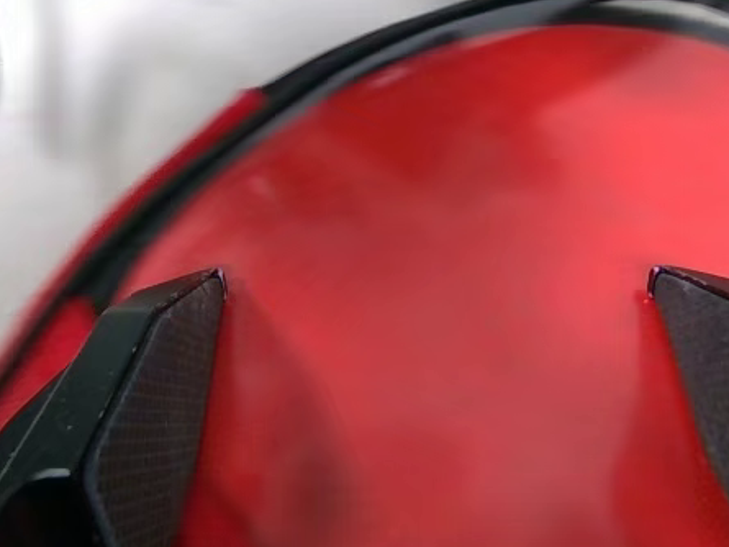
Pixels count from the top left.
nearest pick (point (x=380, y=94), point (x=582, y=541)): point (x=582, y=541)
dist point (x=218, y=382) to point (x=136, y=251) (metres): 0.026
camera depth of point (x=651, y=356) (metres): 0.097
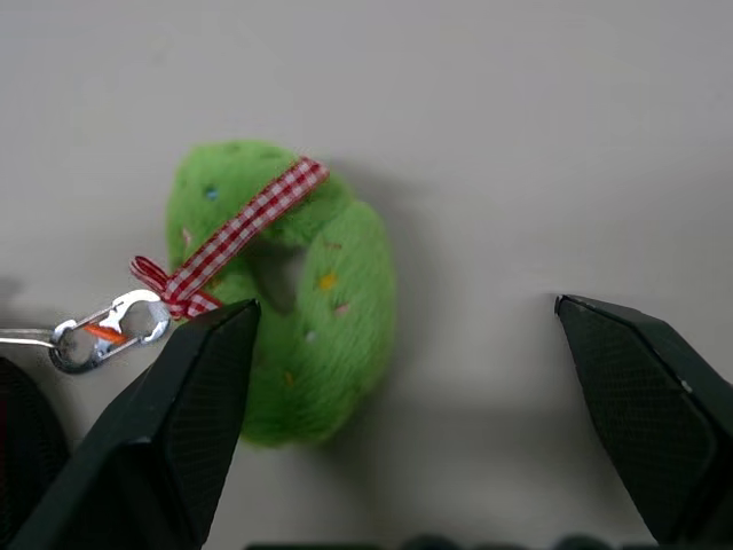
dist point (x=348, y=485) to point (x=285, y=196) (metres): 0.062
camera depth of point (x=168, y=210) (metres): 0.108
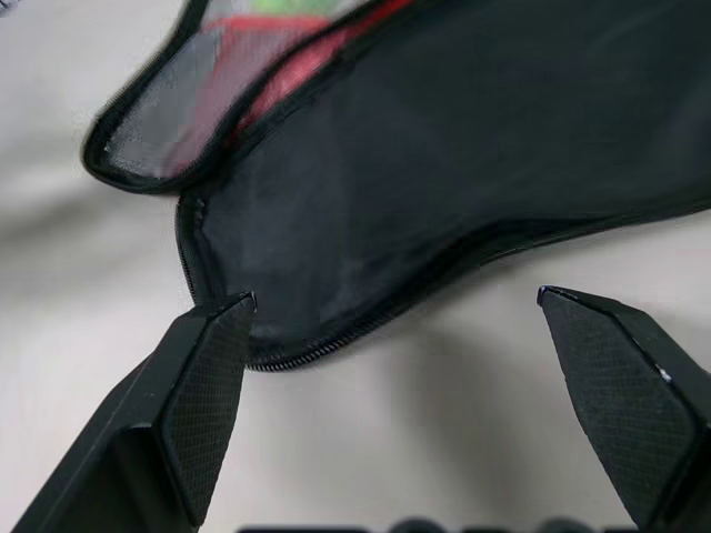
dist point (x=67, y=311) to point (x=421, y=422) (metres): 0.166
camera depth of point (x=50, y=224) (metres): 0.229
